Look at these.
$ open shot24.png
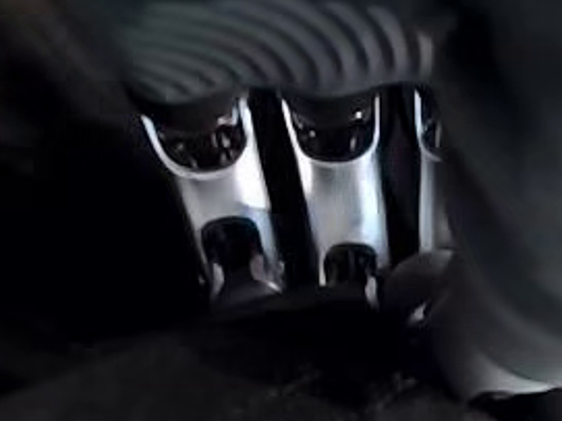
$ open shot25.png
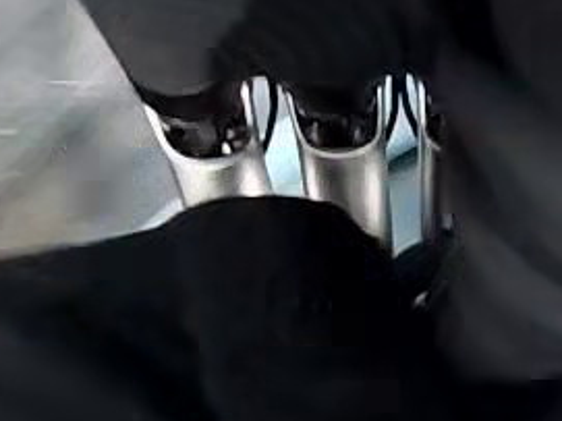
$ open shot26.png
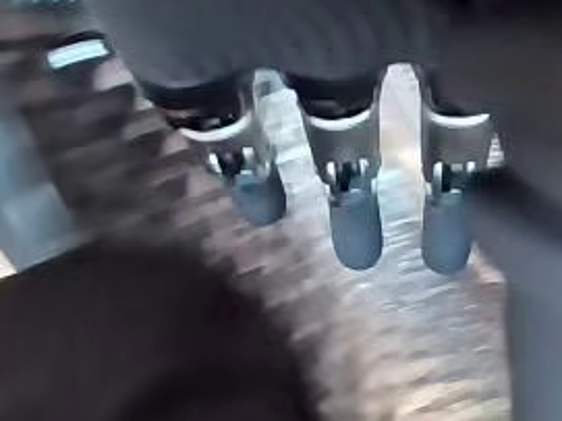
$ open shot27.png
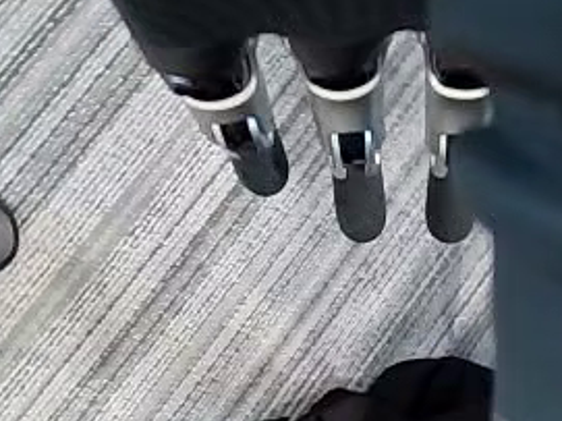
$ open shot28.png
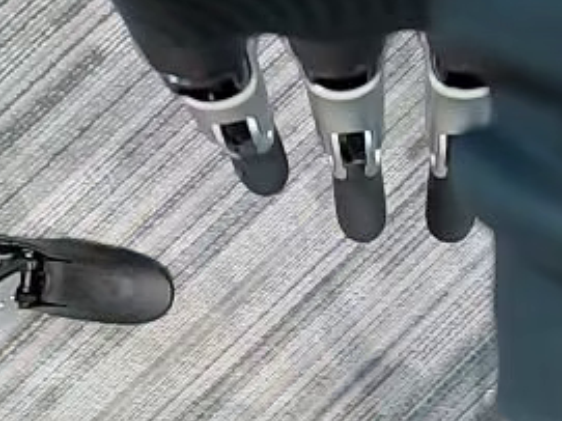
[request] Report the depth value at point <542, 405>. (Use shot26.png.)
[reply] Roughly 6.1 cm
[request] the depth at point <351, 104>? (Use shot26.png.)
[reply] Roughly 12.9 cm
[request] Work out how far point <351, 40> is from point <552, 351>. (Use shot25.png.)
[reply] Roughly 4.3 cm
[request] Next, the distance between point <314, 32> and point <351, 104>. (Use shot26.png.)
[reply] Roughly 5.5 cm
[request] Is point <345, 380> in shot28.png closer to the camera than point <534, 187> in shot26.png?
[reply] No
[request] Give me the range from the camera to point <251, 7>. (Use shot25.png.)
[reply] Roughly 8.0 cm
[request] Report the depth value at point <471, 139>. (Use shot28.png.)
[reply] Roughly 6.2 cm
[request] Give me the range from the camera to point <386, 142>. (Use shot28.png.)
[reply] Roughly 61.5 cm
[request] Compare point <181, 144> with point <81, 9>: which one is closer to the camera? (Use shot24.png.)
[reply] Point <81, 9>
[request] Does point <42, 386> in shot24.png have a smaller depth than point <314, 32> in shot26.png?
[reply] No
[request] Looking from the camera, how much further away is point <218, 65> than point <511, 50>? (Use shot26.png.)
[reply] Roughly 2.8 cm
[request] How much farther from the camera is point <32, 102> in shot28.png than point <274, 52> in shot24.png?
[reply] 47.9 cm
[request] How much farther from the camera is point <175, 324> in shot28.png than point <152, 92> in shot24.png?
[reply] 50.5 cm
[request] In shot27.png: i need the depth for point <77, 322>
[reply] Roughly 45.9 cm
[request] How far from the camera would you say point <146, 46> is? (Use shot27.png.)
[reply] Roughly 10.1 cm
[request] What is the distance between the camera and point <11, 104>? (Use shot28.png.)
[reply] Roughly 56.3 cm
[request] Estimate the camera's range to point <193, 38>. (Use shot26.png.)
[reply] Roughly 7.7 cm
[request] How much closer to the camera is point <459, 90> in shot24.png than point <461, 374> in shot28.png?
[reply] 57.7 cm
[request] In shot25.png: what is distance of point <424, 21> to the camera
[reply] Roughly 7.0 cm
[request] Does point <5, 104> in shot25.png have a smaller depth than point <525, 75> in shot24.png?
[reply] No
